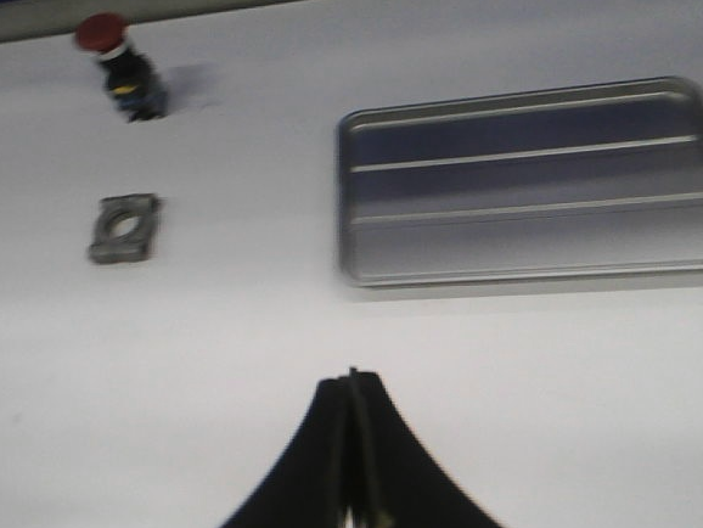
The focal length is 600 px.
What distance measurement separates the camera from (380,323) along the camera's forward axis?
0.35 metres

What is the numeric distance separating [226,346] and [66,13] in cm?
38.6

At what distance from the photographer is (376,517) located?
7.0 cm

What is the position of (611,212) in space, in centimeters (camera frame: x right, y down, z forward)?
(15.3, -3.1, 36.0)

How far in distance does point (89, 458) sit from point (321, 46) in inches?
13.59

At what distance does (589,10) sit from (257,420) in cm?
38.3

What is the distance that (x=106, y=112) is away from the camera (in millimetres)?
488

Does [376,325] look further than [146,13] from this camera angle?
No

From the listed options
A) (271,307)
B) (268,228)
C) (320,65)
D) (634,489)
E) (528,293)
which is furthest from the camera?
(320,65)

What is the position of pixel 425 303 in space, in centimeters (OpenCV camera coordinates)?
(4.3, 2.3, 34.9)

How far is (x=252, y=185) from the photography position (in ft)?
1.38

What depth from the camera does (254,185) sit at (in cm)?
42.0

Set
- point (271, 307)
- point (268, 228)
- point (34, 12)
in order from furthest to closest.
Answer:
point (34, 12)
point (268, 228)
point (271, 307)

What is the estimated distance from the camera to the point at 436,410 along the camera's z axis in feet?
1.03

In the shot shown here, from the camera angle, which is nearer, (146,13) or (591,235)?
(591,235)

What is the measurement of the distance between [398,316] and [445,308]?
28 mm

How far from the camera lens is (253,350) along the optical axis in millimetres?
350

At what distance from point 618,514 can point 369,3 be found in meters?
0.42

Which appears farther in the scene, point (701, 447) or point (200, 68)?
point (200, 68)

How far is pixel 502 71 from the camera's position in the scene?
17.28 inches

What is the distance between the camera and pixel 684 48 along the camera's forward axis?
0.42m

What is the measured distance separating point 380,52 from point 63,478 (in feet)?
1.20

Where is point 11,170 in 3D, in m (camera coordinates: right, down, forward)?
(-0.267, -0.073, 0.469)
